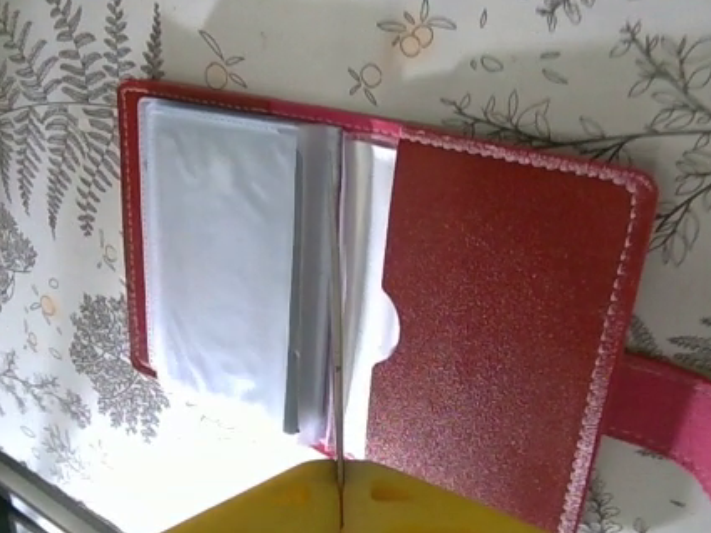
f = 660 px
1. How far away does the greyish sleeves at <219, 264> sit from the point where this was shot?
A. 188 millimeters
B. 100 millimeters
A
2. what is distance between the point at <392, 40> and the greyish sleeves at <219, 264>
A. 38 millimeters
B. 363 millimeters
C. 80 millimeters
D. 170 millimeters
C
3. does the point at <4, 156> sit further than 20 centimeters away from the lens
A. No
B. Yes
B
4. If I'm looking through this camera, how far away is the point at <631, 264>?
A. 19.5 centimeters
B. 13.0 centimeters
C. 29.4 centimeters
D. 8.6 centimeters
B
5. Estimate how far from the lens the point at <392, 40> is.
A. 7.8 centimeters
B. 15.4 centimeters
B
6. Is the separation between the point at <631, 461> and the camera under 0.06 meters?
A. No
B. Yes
A
